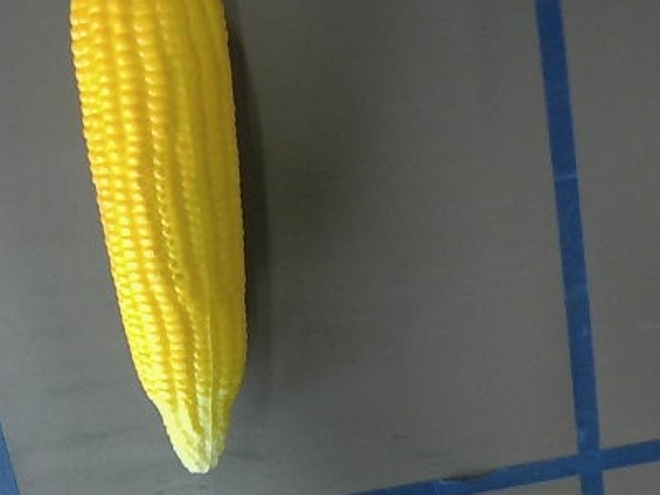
In the comparison between pixel (137, 230) and pixel (652, 337), the closer to the camera is pixel (137, 230).
The depth of pixel (457, 12) is 29 cm.
From pixel (106, 390) to pixel (20, 246) it is 7 cm.
Pixel (20, 246) is at a depth of 29 cm.
The picture puts pixel (601, 314) at a depth of 32 cm.
Pixel (289, 42) lies at roughly 29 cm from the camera.
